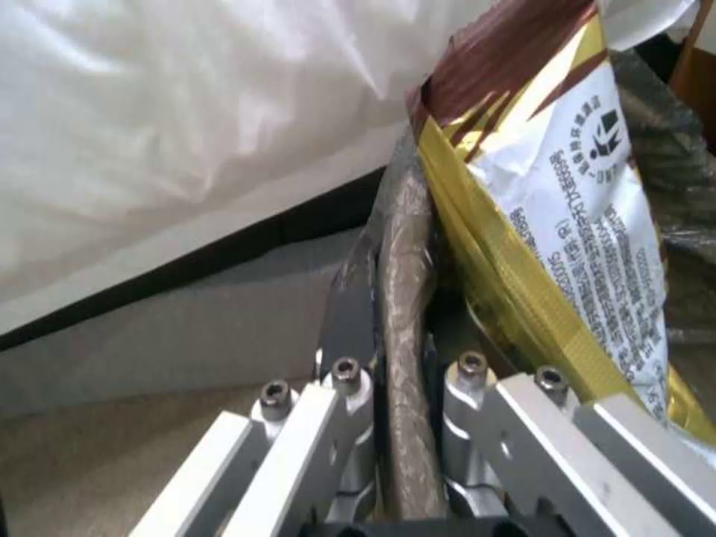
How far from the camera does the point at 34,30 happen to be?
0.853 feet

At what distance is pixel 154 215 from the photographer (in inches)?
12.72

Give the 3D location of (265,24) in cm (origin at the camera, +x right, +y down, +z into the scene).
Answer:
(-7.7, -15.5, 30.4)

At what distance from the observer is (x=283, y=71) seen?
31.6 centimetres

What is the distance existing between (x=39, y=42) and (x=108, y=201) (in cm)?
9.4

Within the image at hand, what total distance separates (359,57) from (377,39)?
0.021m

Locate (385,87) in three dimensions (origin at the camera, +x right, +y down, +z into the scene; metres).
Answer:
(0.028, -0.130, 0.345)

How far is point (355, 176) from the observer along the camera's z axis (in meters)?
0.375

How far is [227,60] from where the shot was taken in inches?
11.87

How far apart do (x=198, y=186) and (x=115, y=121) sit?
7.1 centimetres

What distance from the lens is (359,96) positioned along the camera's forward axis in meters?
0.342

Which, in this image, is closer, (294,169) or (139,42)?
(139,42)

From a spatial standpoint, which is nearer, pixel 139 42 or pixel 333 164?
pixel 139 42

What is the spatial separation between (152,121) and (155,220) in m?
0.066

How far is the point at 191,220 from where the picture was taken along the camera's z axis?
0.337 meters

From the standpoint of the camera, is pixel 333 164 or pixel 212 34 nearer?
pixel 212 34

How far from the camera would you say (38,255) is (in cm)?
30.2
